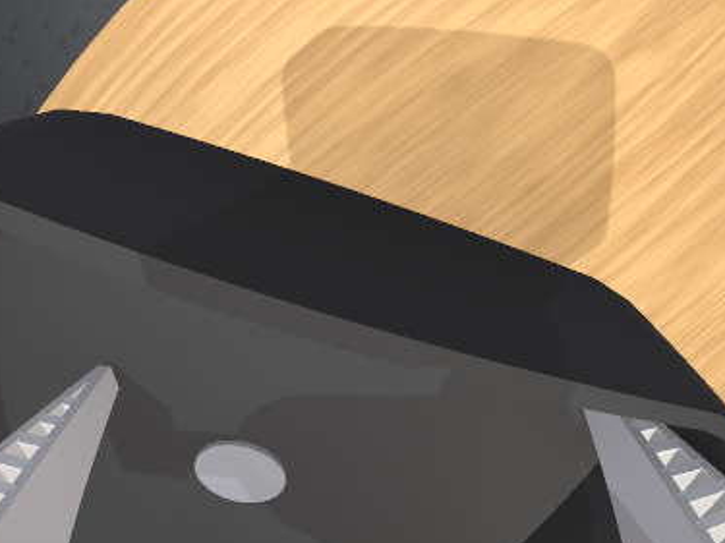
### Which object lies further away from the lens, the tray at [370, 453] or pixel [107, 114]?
the tray at [370, 453]

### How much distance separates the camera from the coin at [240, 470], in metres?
0.108 m

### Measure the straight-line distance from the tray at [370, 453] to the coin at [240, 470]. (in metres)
0.033 m

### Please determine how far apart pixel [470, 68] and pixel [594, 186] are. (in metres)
0.035 m

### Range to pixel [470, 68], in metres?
0.075 m

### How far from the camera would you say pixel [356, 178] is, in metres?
0.083 m

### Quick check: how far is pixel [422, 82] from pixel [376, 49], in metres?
0.010 m

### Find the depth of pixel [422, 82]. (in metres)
0.076 m

